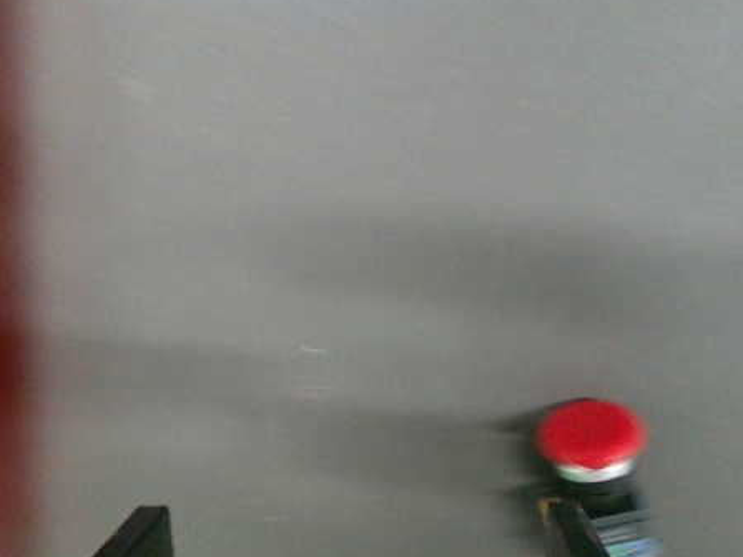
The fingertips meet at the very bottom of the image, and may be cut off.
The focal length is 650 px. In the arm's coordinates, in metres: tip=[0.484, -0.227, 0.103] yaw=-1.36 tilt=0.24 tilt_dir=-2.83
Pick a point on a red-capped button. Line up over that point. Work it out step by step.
Red-capped button: at (590, 433)
Where the gripper would land: (369, 369)
Error right in the picture: about 0.090 m
Error up in the picture: about -0.027 m
Picture right, in the arm's axes = (cos(yaw), sin(yaw)) = (cos(-1.36), sin(-1.36)) = (0.209, -0.978)
Picture up, in the arm's axes = (-sin(yaw), cos(yaw)) = (0.978, 0.209)
Move = error right * picture right + error up * picture up = 0.090 * (0.209, -0.978) + (-0.027) * (0.978, 0.209) = (-0.008, -0.094) m
Target = tip + move = (0.484, -0.227) + (-0.008, -0.094) = (0.476, -0.321) m
Length of the move = sqrt((-0.008)^2 + (-0.094)^2) = 0.094 m
Lined up before moving (within 0.02 m)? 0.094 >= 0.02, so no
